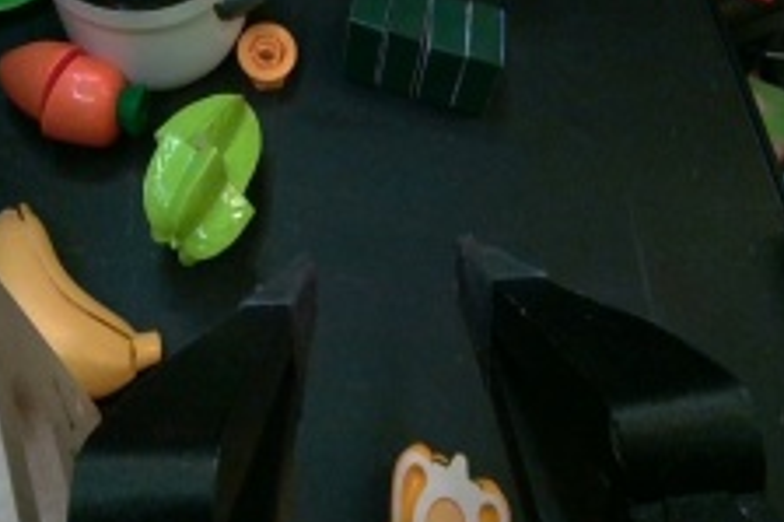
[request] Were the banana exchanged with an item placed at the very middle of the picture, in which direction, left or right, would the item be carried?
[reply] left
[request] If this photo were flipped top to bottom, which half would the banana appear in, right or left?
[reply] left
